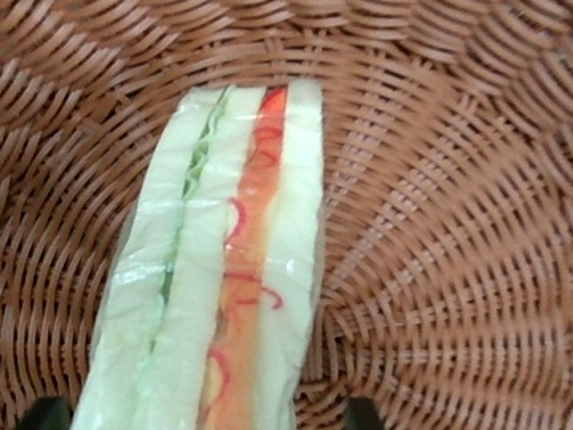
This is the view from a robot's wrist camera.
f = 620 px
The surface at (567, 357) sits 9 inches from the camera.
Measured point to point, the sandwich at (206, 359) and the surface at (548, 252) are 6 inches apart.
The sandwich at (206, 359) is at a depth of 5 inches.
